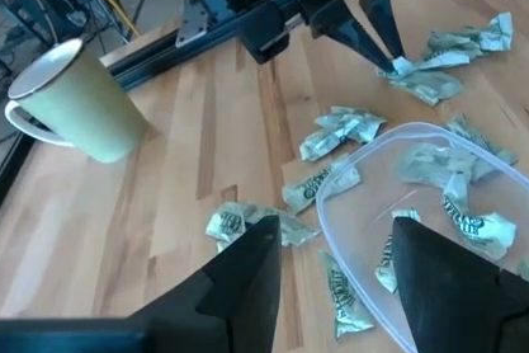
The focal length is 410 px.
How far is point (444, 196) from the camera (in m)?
0.245
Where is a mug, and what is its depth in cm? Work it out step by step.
Location: (66, 90)
Opposite edges: (31, 63), (113, 160)
Size in pixels = √((113 - 31)² + (160 - 63)²) = 127 px
Actual size ≈ 13.3 cm
Distance from the camera = focal length · actual size / size in pixels = 410 · 13.3 / 127 = 42.9 cm
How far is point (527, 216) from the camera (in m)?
0.231
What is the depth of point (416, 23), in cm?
39.5
